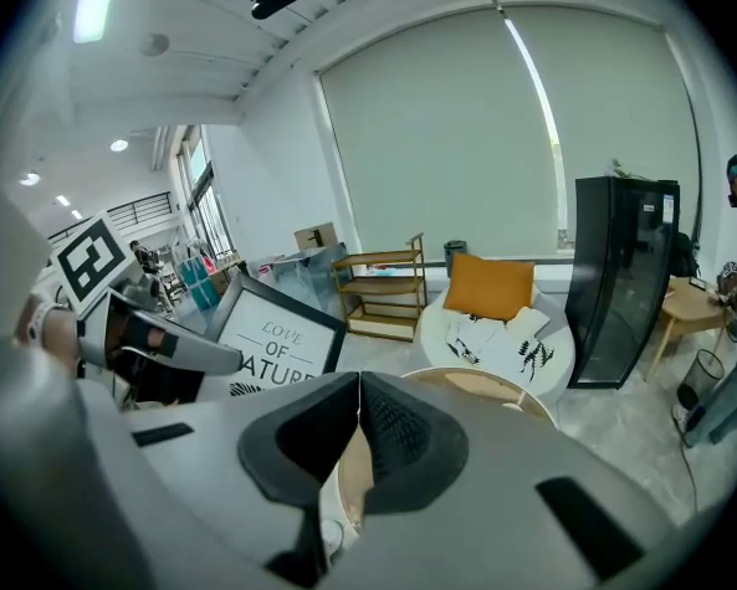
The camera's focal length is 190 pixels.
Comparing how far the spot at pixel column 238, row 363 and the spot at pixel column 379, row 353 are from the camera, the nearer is the spot at pixel column 238, row 363.
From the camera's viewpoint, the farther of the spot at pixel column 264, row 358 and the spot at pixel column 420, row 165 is the spot at pixel column 420, row 165.
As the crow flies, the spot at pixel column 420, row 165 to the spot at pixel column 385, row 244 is 0.75 m.
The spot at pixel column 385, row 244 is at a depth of 1.72 m.
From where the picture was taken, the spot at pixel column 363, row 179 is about 1.50 m away.
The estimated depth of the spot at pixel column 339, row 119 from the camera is 1.29 m.
